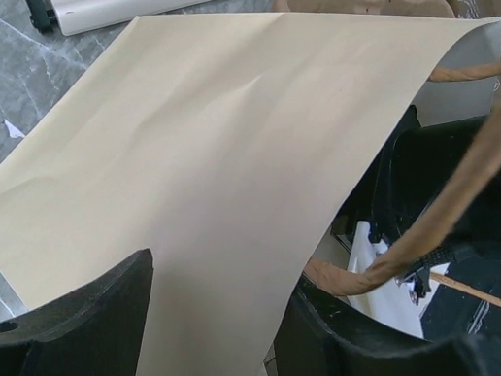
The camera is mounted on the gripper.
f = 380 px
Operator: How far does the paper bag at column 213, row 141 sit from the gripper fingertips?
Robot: 0.054 m
